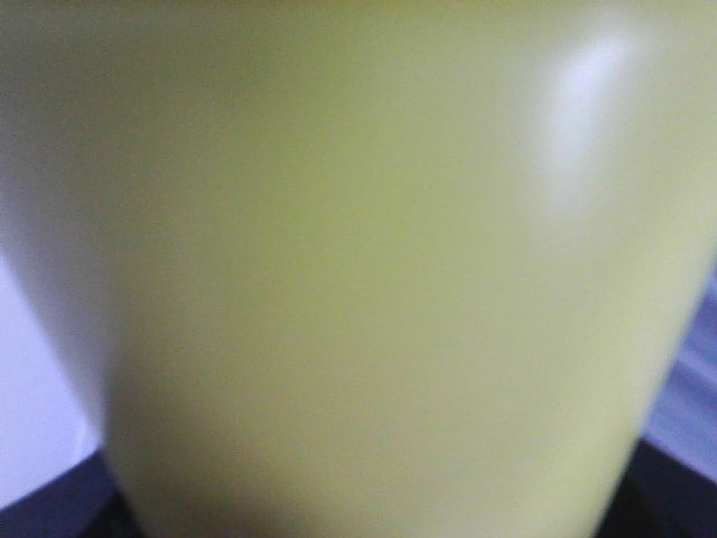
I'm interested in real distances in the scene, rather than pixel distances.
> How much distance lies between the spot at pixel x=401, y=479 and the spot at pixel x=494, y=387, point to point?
2.3 centimetres.
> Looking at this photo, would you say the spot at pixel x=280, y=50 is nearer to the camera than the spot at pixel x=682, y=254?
Yes.
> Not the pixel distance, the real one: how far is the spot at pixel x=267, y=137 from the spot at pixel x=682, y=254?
13.0 centimetres.
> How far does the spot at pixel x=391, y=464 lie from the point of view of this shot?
7.3 centimetres.
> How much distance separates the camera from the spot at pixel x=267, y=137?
7.7 centimetres.
